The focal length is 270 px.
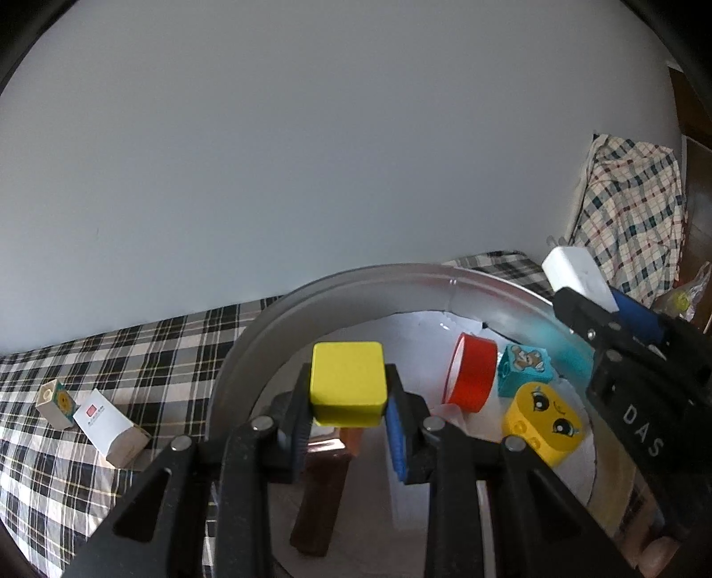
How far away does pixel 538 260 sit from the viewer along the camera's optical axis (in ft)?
1.52

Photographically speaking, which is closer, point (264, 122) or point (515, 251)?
point (264, 122)

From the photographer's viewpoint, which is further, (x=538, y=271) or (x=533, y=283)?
(x=538, y=271)

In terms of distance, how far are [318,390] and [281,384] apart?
12.0cm

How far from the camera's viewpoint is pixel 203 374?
220 millimetres

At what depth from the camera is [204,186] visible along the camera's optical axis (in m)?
0.23

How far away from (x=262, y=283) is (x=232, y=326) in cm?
6.4

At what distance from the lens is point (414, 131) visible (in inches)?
10.45

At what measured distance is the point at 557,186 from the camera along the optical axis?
1.229ft

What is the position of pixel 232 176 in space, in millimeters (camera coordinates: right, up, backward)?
(-119, 131, -239)

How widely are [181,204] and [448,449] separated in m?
0.30

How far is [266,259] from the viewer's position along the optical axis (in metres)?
0.30

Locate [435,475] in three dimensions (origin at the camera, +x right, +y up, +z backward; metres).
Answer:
(0.023, -0.046, -0.060)

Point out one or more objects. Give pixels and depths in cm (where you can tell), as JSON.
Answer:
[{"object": "plaid cloth", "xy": [111, 356]}, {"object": "brown block", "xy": [320, 502], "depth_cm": 11.2}, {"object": "tiny box", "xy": [55, 403]}, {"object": "red tape roll", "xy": [471, 374], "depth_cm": 14.9}, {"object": "wide metal basin", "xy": [275, 324], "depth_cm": 19.4}, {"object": "yellow cube", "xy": [347, 382], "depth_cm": 9.9}]

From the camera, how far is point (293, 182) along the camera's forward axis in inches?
10.35

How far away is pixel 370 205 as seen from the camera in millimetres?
303

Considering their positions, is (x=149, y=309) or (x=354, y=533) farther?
(x=149, y=309)

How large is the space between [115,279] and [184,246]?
0.11m
